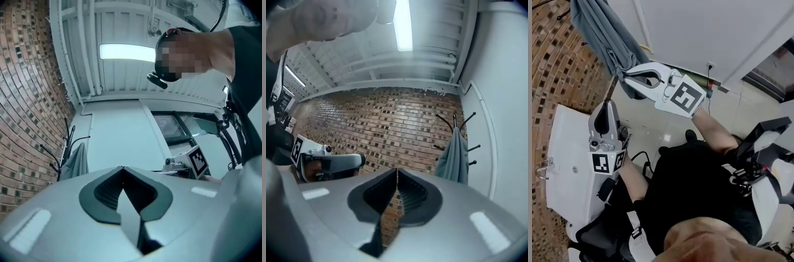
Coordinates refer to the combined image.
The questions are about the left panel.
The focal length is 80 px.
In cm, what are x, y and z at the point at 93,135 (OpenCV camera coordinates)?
(-51.1, 5.3, 95.9)

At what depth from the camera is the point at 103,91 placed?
142.7cm

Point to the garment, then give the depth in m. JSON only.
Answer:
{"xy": [77, 161], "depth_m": 0.307}

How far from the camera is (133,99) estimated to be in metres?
1.60

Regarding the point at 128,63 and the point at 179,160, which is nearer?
the point at 179,160

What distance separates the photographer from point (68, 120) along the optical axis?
0.93 metres

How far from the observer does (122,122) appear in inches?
45.36

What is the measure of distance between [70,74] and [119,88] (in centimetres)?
96.5

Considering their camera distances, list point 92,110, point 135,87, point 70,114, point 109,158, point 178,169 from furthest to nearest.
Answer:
point 135,87
point 92,110
point 70,114
point 109,158
point 178,169

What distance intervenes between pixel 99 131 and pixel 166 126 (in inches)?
54.95

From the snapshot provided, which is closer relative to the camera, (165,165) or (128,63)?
(165,165)

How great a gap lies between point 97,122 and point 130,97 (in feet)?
2.83

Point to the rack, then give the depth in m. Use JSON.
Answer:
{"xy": [66, 149], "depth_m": 0.427}

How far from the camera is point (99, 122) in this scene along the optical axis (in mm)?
1112

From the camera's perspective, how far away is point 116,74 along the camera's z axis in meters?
1.24

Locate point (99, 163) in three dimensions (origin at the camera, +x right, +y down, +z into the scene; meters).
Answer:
(-0.336, 0.357, 0.759)

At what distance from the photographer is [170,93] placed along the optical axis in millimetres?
1762

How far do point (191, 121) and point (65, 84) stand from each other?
2.92 meters

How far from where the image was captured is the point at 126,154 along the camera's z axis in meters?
0.87
